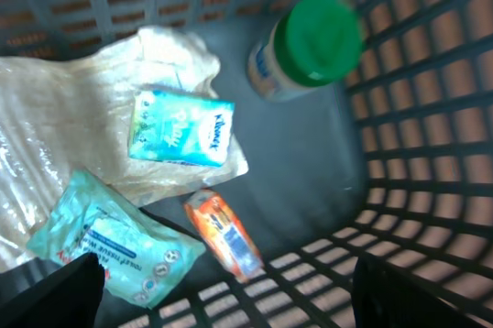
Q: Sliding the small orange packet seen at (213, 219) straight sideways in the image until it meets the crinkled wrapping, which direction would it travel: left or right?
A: left
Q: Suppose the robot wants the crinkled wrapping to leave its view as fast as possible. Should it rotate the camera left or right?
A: right
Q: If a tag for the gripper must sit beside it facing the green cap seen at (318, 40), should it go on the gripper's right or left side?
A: right
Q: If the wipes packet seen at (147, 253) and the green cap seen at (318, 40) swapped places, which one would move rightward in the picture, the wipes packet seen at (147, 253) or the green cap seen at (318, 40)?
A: the wipes packet
